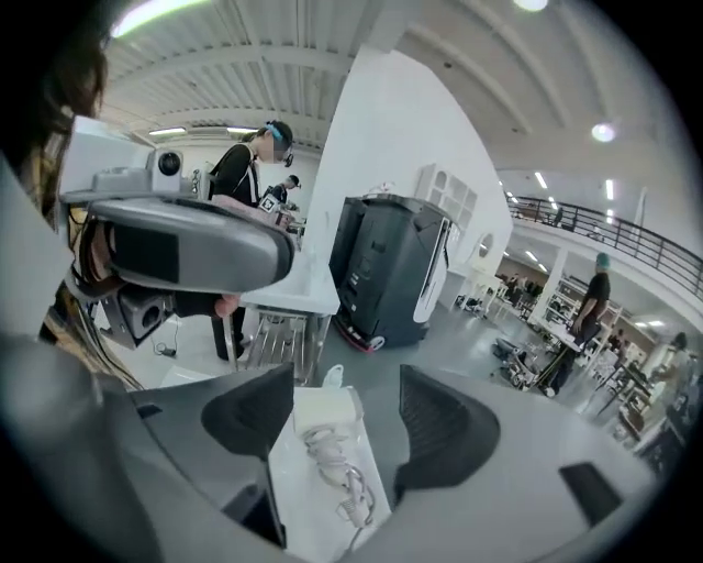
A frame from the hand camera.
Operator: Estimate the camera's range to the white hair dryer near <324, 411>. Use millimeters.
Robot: around 225 millimeters
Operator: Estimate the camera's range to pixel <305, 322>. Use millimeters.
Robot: around 1424 millimeters
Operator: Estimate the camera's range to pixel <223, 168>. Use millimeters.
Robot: around 556 millimeters
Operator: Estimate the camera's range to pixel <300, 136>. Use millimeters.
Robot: around 2713 millimeters
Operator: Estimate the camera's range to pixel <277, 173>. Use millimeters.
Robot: around 3393 millimeters
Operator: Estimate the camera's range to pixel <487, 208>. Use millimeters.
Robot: around 2105 millimeters
